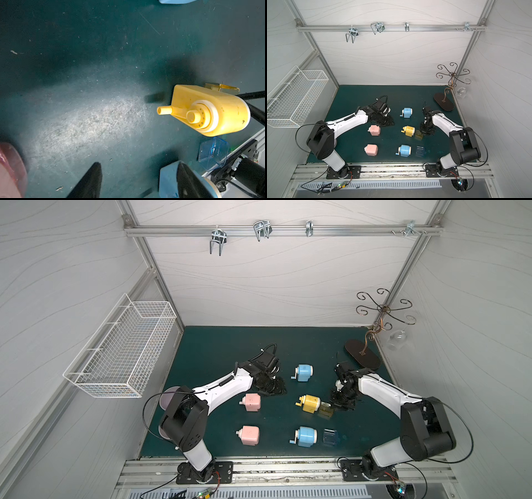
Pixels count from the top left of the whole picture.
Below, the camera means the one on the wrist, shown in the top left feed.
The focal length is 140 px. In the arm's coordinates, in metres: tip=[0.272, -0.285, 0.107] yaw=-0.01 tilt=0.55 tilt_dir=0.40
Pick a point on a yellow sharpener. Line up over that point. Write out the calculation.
Yellow sharpener: pixel (221, 112)
Where the gripper would land: (103, 119)
Offset right in the image ≈ 0.108 m
Offset up in the image ≈ 0.016 m
Image right, in the arm's axes = (cos(yaw), sin(yaw)) = (cos(-0.01), sin(-0.01)) = (1.000, -0.010)
Image up, in the arm's axes = (-sin(yaw), cos(yaw)) = (0.010, 1.000)
Move = offset right * image right + offset up * image up = 0.108 * (1.000, -0.010) + 0.016 * (0.010, 1.000) = (0.108, 0.015) m
Target = tip + move = (0.272, -0.285) + (0.108, 0.015) = (0.380, -0.270) m
Distance to move = sqrt(0.108^2 + 0.015^2) = 0.109 m
Lined up before the move (within 0.02 m)? 0.109 >= 0.02, so no
